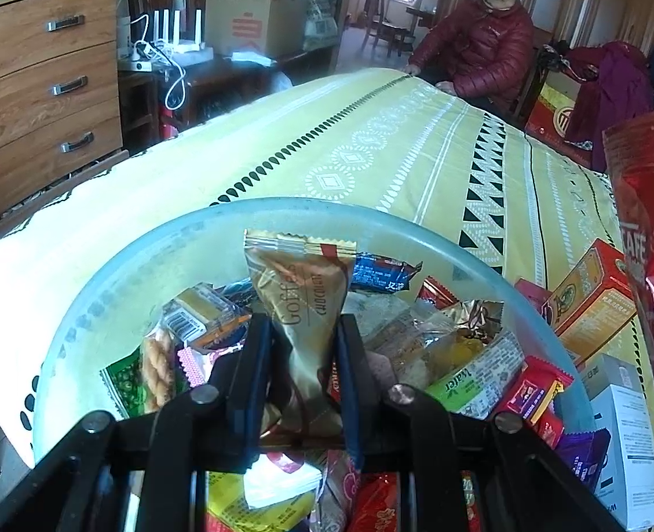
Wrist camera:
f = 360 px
Hey, which is nearer the camera, the surface at 375,384 or the surface at 186,267? Tell me briefly. -> Looks like the surface at 375,384.
28 centimetres: is the yellow patterned sheet at 388,145 farther than that from the camera? -> yep
What's the distance to the seated person at 482,41 from the camera position? Answer in a sentence. -> That's 122.0 centimetres.
What's the distance to the surface at 340,285 from the camera position? Tell me briefly. -> 11.9 centimetres or so.
What's the z-distance of the surface at 415,281 from the camera? Tell me briefly. -> 30.1 centimetres or so.
The seated person at 482,41 is how far from the yellow patterned sheet at 388,145? Tell me briefly. -> Close to 108.8 centimetres.
